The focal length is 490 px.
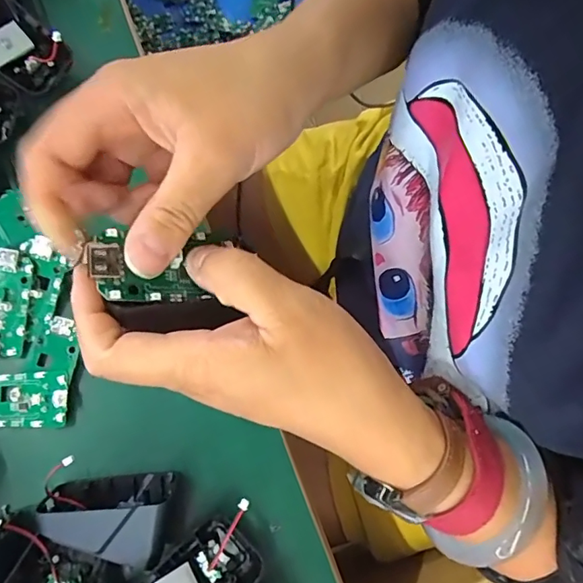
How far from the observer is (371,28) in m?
0.245

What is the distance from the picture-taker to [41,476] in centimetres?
29.0

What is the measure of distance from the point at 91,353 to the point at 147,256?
0.135 feet

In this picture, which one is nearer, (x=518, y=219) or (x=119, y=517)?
(x=518, y=219)

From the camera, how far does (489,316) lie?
0.649ft

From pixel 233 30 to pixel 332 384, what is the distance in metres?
0.567

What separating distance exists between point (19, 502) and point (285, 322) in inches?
8.68

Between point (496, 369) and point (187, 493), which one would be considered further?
point (187, 493)

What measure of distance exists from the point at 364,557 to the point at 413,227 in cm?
33.8

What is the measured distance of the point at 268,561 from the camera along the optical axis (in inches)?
10.84

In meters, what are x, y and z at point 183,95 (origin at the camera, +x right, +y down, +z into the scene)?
(-0.040, -0.072, 0.179)

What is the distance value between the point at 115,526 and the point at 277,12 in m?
0.613

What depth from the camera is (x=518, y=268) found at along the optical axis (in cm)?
18.4

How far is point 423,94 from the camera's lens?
0.765 ft

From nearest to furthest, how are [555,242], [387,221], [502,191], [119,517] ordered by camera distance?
1. [555,242]
2. [502,191]
3. [119,517]
4. [387,221]

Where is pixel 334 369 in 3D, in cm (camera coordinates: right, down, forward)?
(1.5, 2.8, 17.8)

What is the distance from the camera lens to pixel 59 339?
0.951 ft

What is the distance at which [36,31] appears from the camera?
314 mm

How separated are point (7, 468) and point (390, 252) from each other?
0.851 ft

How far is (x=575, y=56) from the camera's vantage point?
162 mm

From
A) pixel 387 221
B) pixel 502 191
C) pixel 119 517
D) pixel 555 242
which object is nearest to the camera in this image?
pixel 555 242

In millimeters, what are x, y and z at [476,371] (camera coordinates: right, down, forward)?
(78, 34, 212)

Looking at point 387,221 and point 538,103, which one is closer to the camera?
point 538,103
